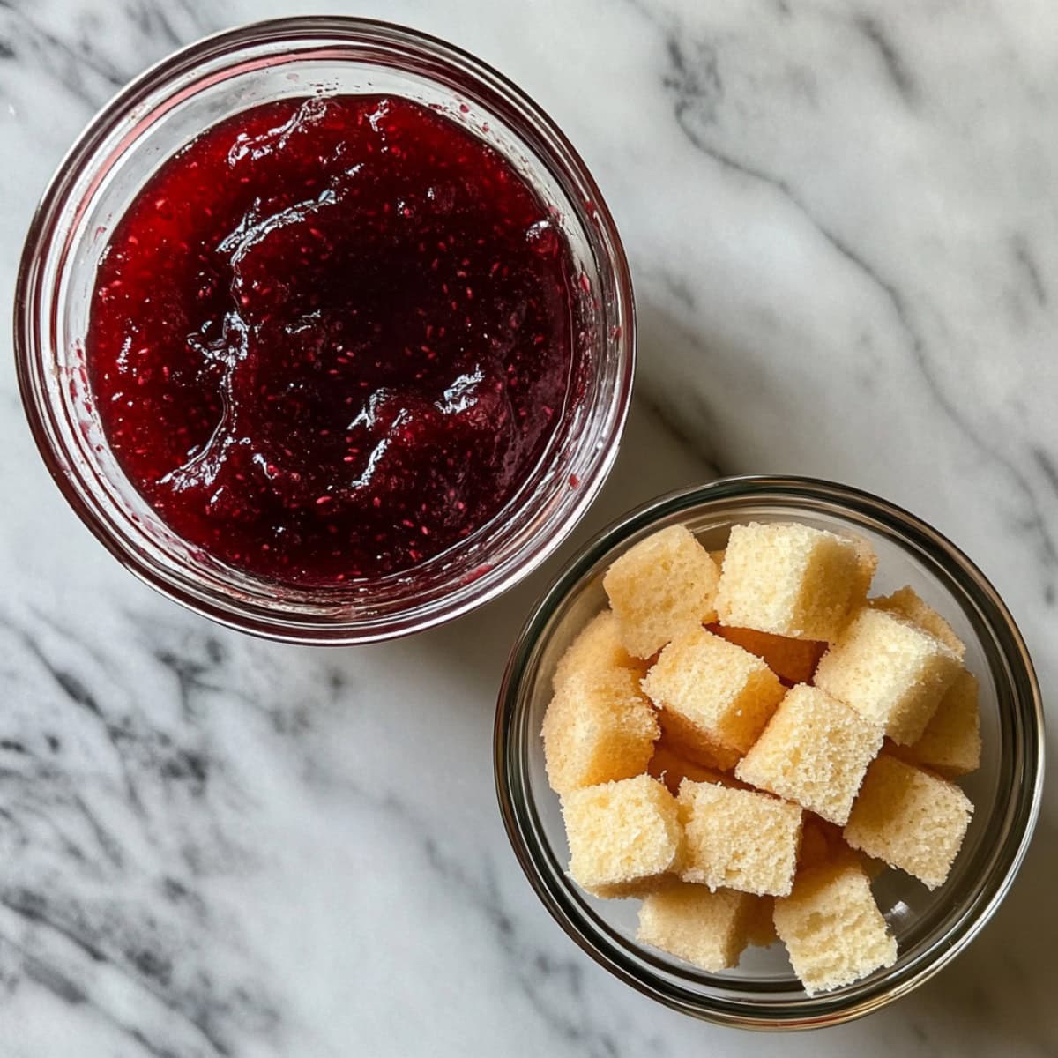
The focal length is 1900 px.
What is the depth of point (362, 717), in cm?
39.2
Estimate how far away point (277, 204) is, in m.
0.34
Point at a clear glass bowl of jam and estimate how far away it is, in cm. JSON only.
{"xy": [324, 331], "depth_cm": 33.9}
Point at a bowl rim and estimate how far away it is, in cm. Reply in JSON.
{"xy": [101, 518], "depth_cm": 35.3}
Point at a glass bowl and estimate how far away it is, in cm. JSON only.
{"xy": [171, 127], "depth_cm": 36.1}
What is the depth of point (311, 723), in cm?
39.3
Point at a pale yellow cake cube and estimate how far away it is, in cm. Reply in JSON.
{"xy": [790, 580], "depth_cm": 33.7}
